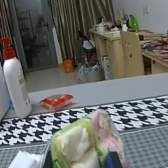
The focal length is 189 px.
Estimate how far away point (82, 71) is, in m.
2.641
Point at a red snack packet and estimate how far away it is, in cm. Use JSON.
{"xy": [57, 101], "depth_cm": 44.9}
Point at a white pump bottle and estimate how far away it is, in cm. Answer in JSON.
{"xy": [16, 86], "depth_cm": 41.2}
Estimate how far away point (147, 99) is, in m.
0.442
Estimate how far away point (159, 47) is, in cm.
101.1
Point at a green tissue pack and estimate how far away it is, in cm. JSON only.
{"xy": [85, 156], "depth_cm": 11.0}
